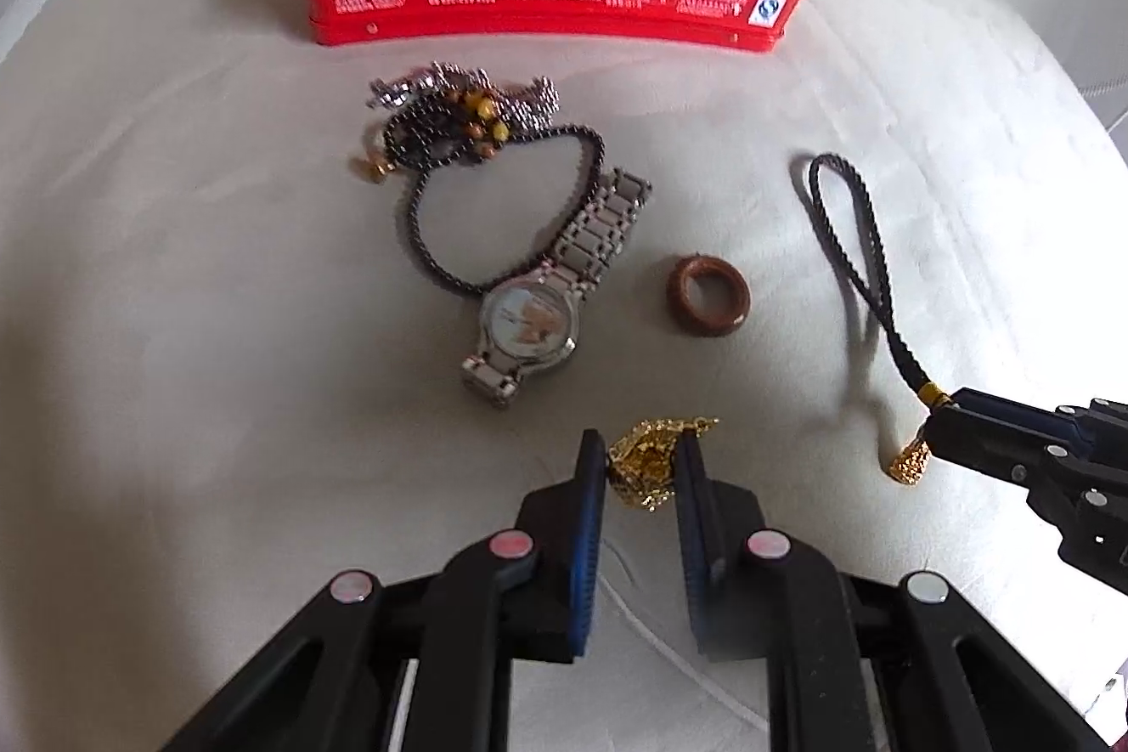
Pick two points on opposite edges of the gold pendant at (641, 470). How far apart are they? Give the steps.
Physical size ~ 2.4 cm
Edge pixels: (623, 500), (673, 419)
Size in the image = sqrt((673 - 623)**2 + (500 - 419)**2) = 95 px
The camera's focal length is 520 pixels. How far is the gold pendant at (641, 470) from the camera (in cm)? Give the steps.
Distance from the camera = focal length * physical size / size in the image = 520 * 2.4 / 95 = 13.1 cm
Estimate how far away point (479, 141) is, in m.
0.176
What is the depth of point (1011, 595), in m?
0.162
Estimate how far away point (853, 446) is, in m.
0.172
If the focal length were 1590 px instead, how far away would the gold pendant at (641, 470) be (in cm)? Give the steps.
Distance from the camera = focal length * physical size / size in the image = 1590 * 2.4 / 95 = 40.2 cm
